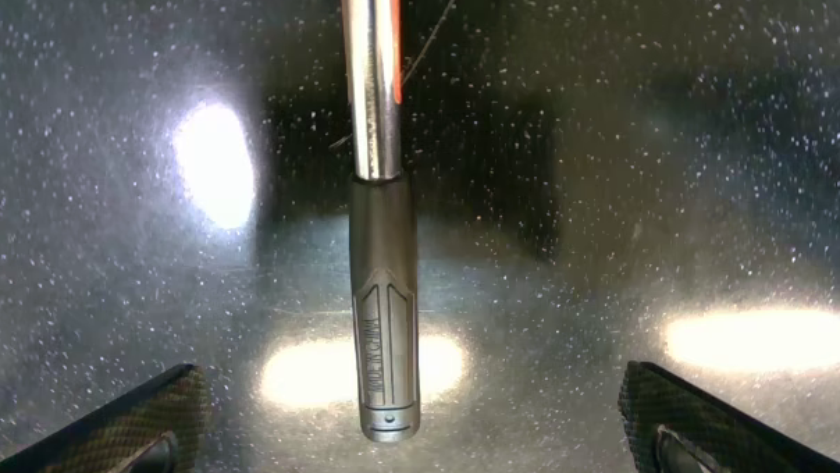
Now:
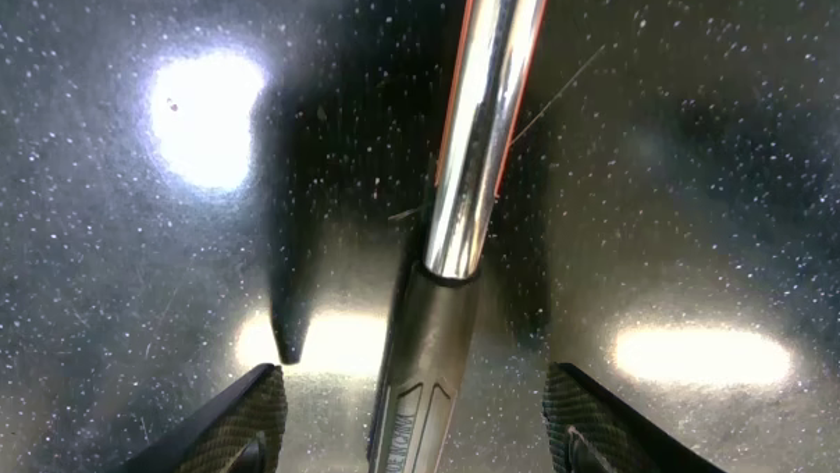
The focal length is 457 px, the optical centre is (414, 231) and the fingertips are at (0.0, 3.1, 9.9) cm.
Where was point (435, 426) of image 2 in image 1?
[401, 331]
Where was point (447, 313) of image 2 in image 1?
[382, 209]
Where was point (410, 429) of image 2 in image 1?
[379, 333]
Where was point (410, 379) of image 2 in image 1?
[367, 283]
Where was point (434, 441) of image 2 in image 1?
[405, 344]
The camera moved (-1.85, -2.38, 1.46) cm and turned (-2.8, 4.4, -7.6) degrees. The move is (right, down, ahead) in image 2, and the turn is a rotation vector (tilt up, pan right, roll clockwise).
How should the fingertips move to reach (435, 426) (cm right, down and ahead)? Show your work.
Match in image 1: (401, 331)
Lens distortion: small
Without the rotation = (401, 331) rotated by (2.8, -4.4, 7.6) degrees = (354, 304)
Parallax in y = 304 - 426 = -122 px
Pixels from centre = 304 - 231 = 73 px
Depth = (focal length * move down - pixels from centre * move ahead) / parallax = (457 * (-2.38) - 73 * 1.46) / (-122) = (-1087.66 - 106.58) / (-122) = -1194.24 / (-122) = 9.8 cm
Right of the camera = (x - centre x) * depth / focal length = (435 - 414) * 9.8 / 457 = 0.5 cm
Down from the camera = (y - centre y) * depth / focal length = (426 - 231) * 9.8 / 457 = 4.2 cm
Offset = (right, down, depth) - fingertips = (0.5, 4.2, 9.8) - (0.0, 3.1, 9.9) = (0.5, 1.1, -0.1) cm
Between the fingers? yes
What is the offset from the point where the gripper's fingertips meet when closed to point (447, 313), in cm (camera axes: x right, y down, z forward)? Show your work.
Match in image 1: (382, 209)
Lens distortion: small
Without the rotation = (382, 209) rotated by (2.8, -4.4, 7.6) degrees = (351, 180)
Parallax in y = 180 - 313 = -133 px
Pixels from centre = 180 - 231 = -51 px
Depth = (focal length * move down - pixels from centre * move ahead) / parallax = (457 * (-2.38) - (-51) * 1.46) / (-133) = (-1087.66 - (-74.46)) / (-133) = -1013.2 / (-133) = 7.6 cm
Right of the camera = (x - centre x) * depth / focal length = (447 - 414) * 7.6 / 457 = 0.5 cm
Down from the camera = (y - centre y) * depth / focal length = (313 - 231) * 7.6 / 457 = 1.4 cm
Offset = (right, down, depth) - fingertips = (0.5, 1.4, 7.6) - (0.0, 3.1, 9.9) = (0.5, -1.7, -2.3) cm
Between the fingers? no
